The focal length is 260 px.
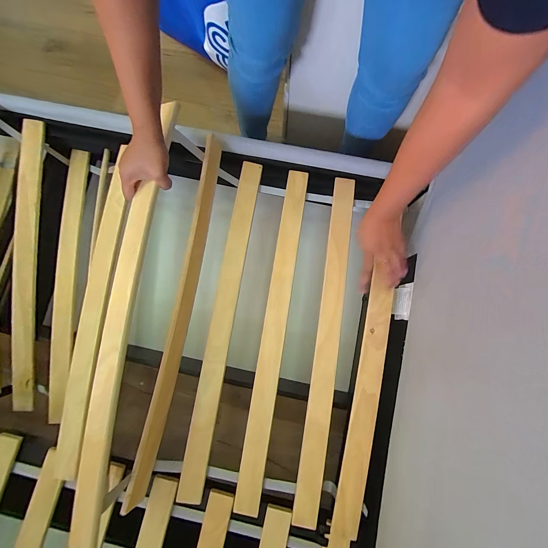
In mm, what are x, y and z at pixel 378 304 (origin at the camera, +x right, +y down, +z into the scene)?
(225, 66, 559)

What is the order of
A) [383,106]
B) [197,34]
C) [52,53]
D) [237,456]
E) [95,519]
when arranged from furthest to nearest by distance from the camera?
[52,53] → [197,34] → [237,456] → [383,106] → [95,519]

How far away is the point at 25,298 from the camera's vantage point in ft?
2.116

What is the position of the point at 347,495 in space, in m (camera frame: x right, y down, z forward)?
(0.139, 0.418, 0.492)

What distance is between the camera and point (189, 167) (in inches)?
27.16

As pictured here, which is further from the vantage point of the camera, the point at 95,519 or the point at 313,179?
the point at 313,179

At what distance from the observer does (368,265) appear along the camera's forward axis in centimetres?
53.1

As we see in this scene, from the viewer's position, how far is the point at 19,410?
63.6cm

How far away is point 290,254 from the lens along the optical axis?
603 mm

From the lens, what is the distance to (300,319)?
0.827 m

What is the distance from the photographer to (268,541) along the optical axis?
49.3cm

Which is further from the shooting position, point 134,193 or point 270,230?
point 270,230

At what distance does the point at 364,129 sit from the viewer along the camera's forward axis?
0.611m

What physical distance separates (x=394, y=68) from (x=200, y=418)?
751mm

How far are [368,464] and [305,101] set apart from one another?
0.877 m

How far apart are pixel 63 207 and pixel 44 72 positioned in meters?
0.709

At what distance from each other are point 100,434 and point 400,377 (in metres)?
0.524

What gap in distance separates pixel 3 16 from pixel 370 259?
61.28 inches

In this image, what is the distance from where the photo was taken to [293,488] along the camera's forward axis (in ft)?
1.725

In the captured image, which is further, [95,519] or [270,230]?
[270,230]

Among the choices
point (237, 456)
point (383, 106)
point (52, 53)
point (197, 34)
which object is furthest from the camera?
point (52, 53)

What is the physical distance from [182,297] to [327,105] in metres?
0.631

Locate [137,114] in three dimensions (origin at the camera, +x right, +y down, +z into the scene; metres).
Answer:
(-0.210, -0.245, 0.401)
